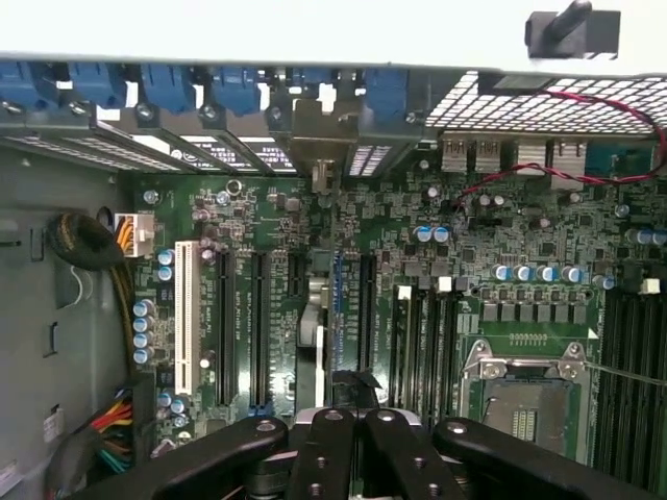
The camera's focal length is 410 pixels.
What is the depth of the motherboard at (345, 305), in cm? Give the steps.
Physical size ≈ 30.4 cm
Opposite edges: (137, 291), (659, 327)
Size in the image = sqrt((659 - 137)^2 + (327 - 291)^2) = 523 px
Distance from the camera = focal length * physical size / size in the image = 410 * 30.4 / 523 = 23.8 cm
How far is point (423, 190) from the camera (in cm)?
23.3
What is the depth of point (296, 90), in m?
0.124
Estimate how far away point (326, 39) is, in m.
0.083
